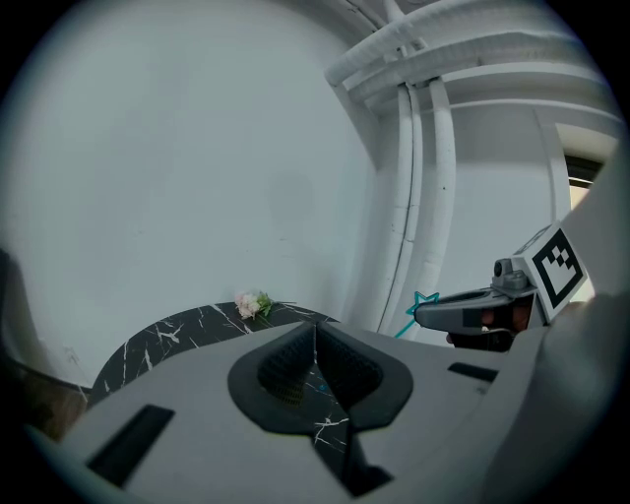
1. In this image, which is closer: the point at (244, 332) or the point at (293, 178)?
The point at (244, 332).
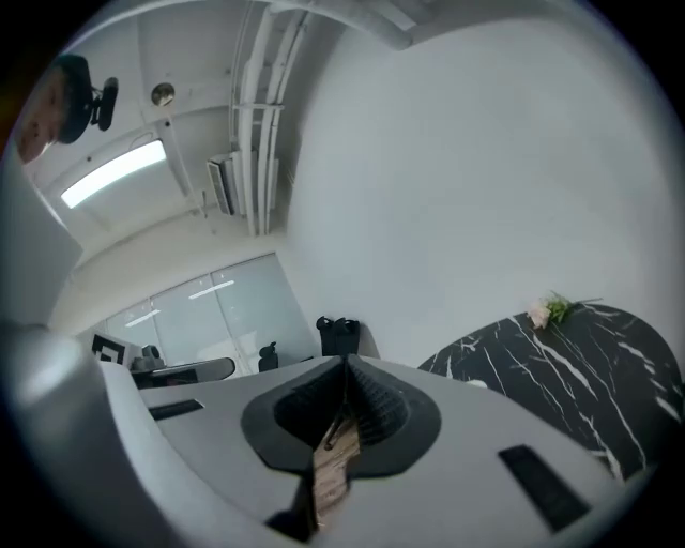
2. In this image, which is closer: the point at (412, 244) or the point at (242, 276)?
The point at (412, 244).
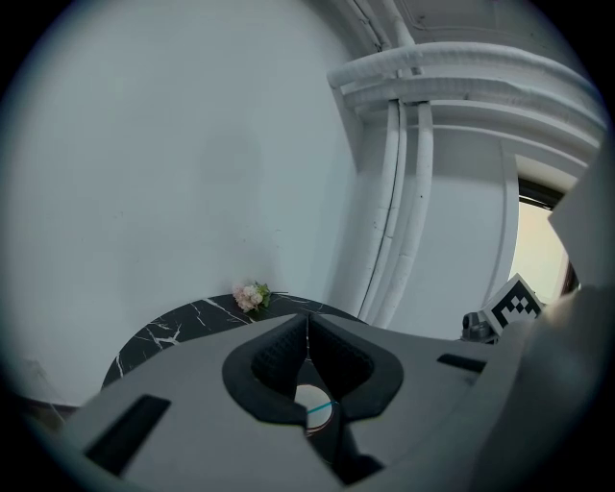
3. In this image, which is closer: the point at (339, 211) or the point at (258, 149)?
The point at (258, 149).
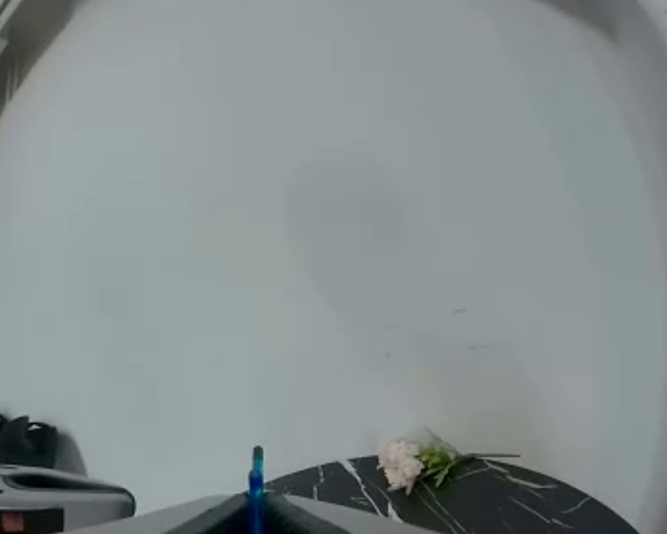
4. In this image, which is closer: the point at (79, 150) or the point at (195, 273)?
The point at (195, 273).
